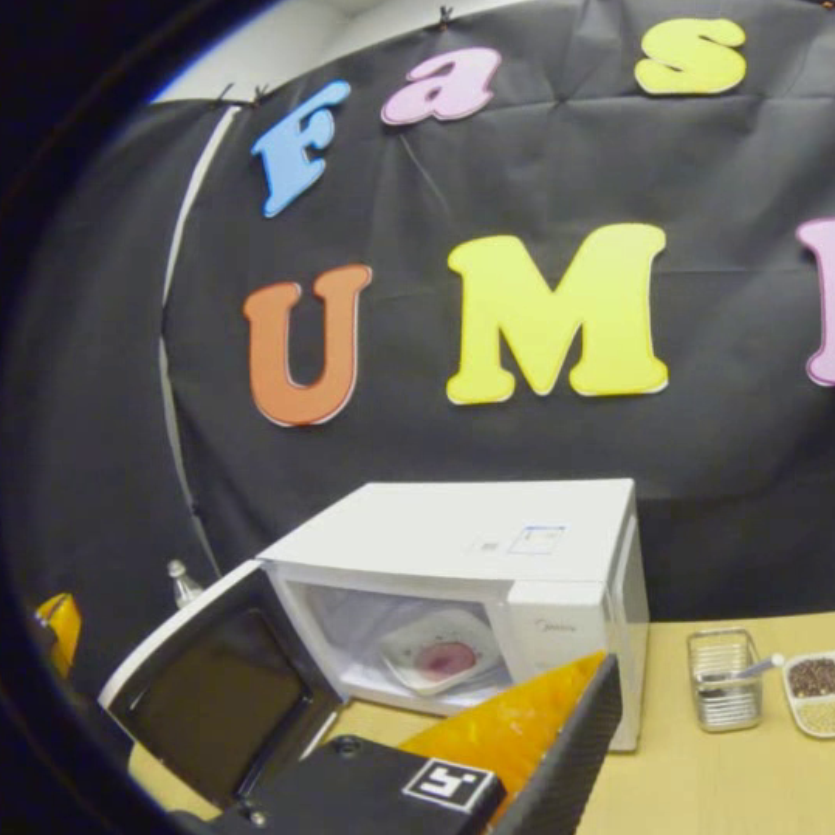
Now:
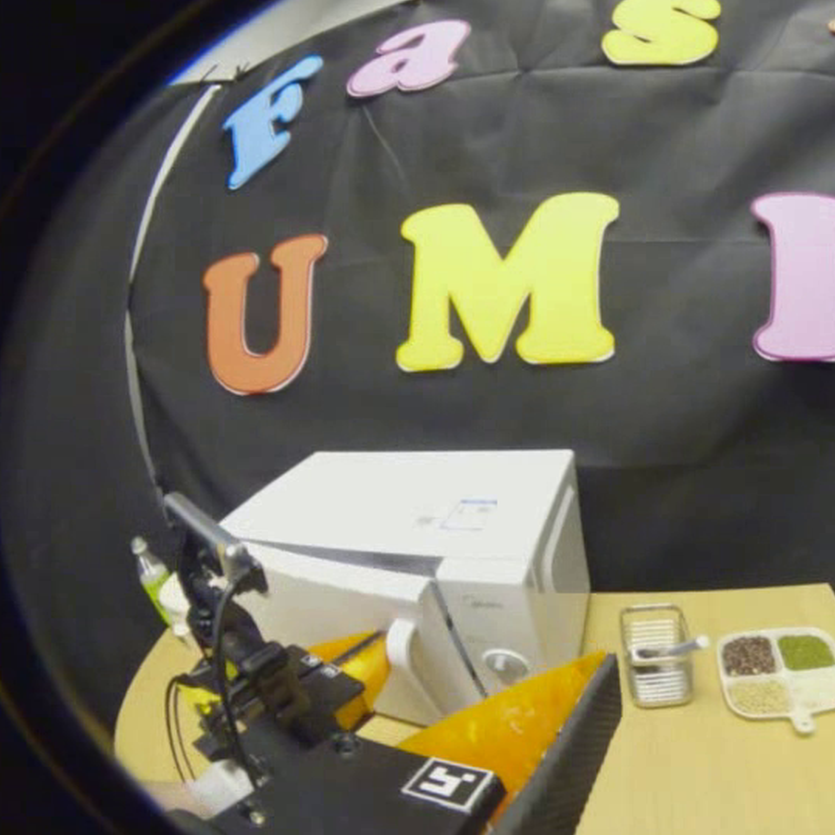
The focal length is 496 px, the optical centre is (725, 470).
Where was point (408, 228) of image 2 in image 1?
[454, 259]
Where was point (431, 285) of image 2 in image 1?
[480, 317]
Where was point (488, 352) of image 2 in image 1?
[541, 384]
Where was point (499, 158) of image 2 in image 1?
[543, 189]
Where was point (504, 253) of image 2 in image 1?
[553, 284]
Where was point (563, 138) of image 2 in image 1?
[604, 169]
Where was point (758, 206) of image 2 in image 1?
[802, 233]
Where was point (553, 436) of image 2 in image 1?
[611, 466]
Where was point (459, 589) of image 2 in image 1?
[530, 612]
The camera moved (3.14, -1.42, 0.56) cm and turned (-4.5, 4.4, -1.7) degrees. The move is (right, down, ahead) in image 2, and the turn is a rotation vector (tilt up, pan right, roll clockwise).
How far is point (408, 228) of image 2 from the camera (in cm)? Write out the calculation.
In image 1: (454, 259)
Lens distortion: too large to triangulate
Depth ≈ 58.8 cm
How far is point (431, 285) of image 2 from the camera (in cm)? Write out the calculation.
In image 1: (480, 317)
Lens distortion: too large to triangulate
Depth ≈ 63.5 cm
